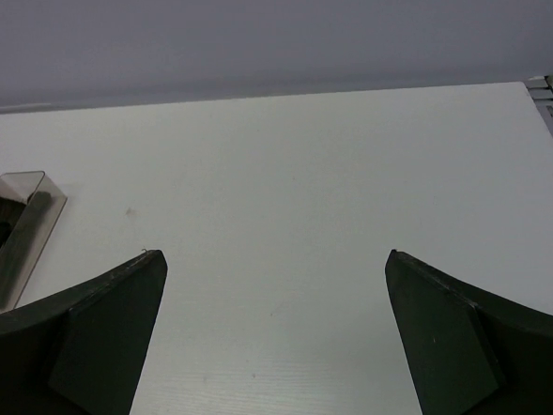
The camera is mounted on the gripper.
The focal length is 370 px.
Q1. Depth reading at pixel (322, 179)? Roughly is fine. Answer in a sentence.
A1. I'd estimate 53 cm.

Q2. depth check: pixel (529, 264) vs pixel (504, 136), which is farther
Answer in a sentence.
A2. I'd go with pixel (504, 136).

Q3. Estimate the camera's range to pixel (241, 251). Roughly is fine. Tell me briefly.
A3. Looks like 48 cm.

